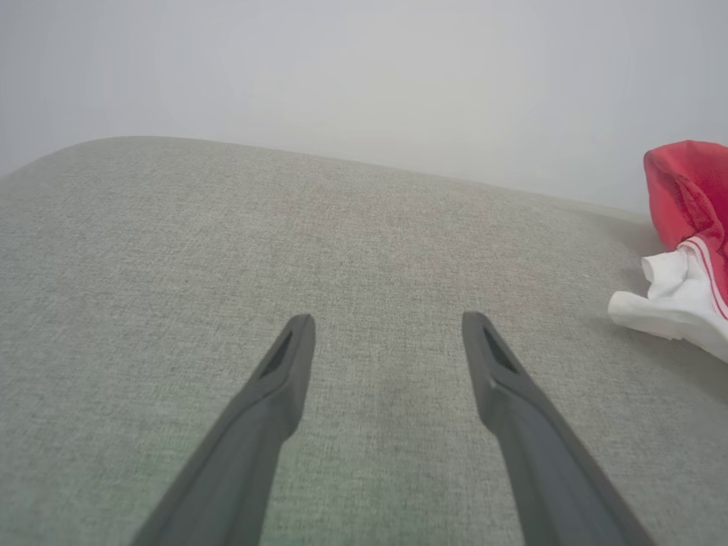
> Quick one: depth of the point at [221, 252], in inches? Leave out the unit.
9.1
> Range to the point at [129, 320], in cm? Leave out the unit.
18.8
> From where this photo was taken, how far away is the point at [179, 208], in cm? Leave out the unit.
26.9
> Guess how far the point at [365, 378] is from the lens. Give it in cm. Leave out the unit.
17.1
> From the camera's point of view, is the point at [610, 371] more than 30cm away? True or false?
False.
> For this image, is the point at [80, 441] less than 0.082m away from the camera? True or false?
False.
